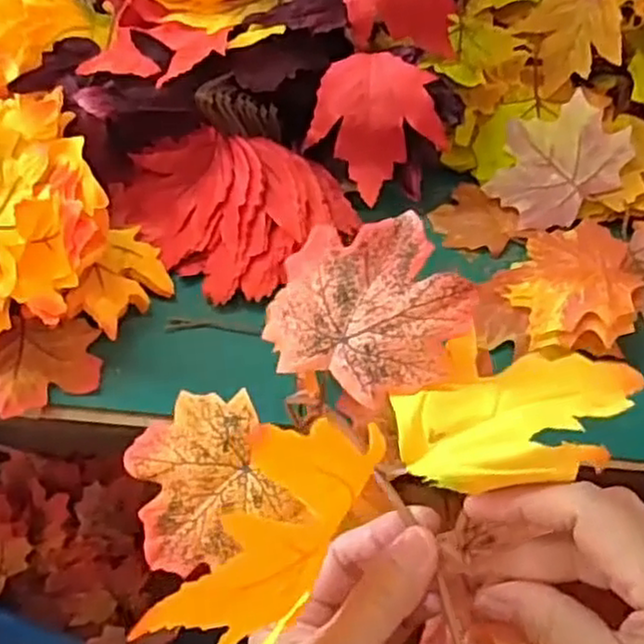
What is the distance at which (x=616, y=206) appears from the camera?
0.474 m

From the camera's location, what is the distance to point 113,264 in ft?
1.537

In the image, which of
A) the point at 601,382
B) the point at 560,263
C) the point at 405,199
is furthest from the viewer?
the point at 405,199

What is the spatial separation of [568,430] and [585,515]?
30mm

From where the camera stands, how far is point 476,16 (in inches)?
20.43

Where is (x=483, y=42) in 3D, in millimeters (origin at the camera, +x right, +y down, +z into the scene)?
(114, -199, 507)

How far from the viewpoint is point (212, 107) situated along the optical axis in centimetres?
46.0

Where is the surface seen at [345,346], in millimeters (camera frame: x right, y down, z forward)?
(10, 10, 294)

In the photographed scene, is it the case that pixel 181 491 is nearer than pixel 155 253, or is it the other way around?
pixel 181 491

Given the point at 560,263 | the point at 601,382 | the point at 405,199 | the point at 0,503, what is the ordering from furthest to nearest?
1. the point at 0,503
2. the point at 405,199
3. the point at 560,263
4. the point at 601,382

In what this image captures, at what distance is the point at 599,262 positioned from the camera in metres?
0.444

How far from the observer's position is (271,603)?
0.224 metres

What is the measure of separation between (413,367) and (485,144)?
0.911ft

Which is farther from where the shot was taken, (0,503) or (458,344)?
(0,503)

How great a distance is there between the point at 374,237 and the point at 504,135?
0.239m

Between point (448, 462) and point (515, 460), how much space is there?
23 millimetres

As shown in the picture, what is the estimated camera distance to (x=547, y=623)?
0.836 ft

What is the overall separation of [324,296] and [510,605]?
136 millimetres

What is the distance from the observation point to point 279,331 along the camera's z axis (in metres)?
0.312

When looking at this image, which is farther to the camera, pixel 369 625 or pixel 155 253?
pixel 155 253

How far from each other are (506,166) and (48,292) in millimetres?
308

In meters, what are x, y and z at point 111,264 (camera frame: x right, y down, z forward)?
(-0.134, -0.037, 0.467)

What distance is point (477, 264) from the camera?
1.564 ft
